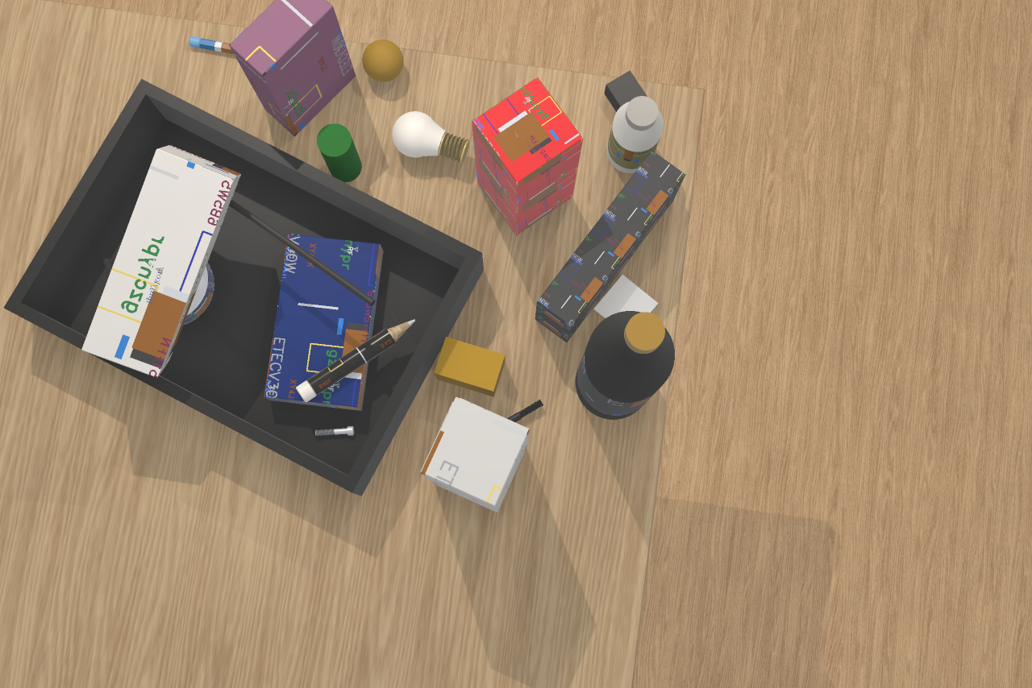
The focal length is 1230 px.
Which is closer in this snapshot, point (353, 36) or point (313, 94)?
point (313, 94)

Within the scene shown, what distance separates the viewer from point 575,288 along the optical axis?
3.798 feet

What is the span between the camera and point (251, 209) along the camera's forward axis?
126.2cm

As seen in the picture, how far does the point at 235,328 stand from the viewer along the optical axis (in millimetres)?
1242

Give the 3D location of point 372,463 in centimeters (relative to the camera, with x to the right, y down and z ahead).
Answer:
(-13.8, 11.5, 117.9)

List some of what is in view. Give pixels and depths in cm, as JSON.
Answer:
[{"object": "marker", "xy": [351, 361], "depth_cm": 118.9}]

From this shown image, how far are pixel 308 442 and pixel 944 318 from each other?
1.31m

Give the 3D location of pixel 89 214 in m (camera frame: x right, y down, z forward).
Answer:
(-0.424, -0.129, 1.217)

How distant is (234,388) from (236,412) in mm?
24

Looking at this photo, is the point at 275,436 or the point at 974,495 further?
the point at 974,495

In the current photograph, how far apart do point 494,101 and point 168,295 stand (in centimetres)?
40.3

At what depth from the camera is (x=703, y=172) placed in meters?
2.15

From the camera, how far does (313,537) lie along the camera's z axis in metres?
1.21

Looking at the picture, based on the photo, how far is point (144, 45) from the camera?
1293 mm

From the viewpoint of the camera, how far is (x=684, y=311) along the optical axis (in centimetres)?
211.3

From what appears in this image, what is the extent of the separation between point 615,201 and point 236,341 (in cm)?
40.7

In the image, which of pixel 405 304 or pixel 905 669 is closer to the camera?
pixel 405 304

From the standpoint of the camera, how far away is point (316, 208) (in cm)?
126.3
